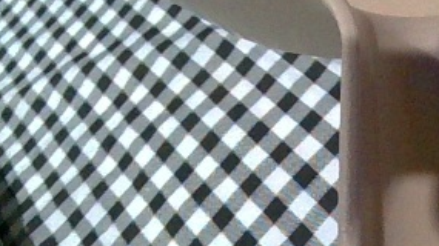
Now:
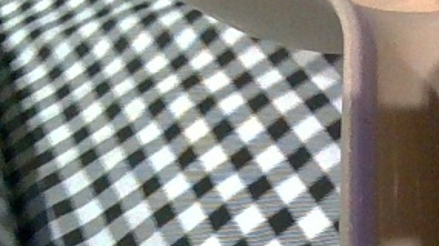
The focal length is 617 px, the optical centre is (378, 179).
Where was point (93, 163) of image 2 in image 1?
[65, 202]
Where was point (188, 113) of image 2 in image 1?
[135, 141]
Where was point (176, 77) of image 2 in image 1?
[120, 113]
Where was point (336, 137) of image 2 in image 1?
[256, 137]
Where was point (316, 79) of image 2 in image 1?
[233, 90]
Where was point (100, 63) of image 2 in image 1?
[56, 114]
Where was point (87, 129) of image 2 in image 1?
[55, 174]
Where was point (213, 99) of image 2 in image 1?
[153, 125]
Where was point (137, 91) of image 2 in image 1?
[90, 132]
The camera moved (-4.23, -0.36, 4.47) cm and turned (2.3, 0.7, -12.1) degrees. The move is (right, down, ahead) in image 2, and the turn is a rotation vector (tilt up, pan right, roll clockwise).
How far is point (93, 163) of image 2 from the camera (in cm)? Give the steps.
Match in image 1: (65, 202)
Lens distortion: small
Corrected for the turn = (65, 202) rotated by (-2.3, -0.7, 12.1) degrees = (55, 159)
Shift in x = 55 − 93 = -38 px
Pixels from centre = 55 − 378 = -323 px
Depth = (focal length × move right − pixels from centre × move ahead) / shift = (617 × (-4.23) − (-323) × 4.47) / (-38) = (-2609.91 − (-1443.81)) / (-38) = -1166.1 / (-38) = 30.7 cm
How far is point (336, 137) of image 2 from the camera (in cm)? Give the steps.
Match in image 1: (256, 137)
Lens distortion: small
Corrected for the turn = (256, 137) rotated by (-2.3, -0.7, 12.1) degrees = (257, 136)
Shift in x = 257 − 336 = -79 px
Pixels from centre = 257 − 378 = -121 px
Depth = (focal length × move right − pixels from centre × move ahead) / shift = (617 × (-4.23) − (-121) × 4.47) / (-79) = (-2609.91 − (-540.87)) / (-79) = -2069.04 / (-79) = 26.2 cm
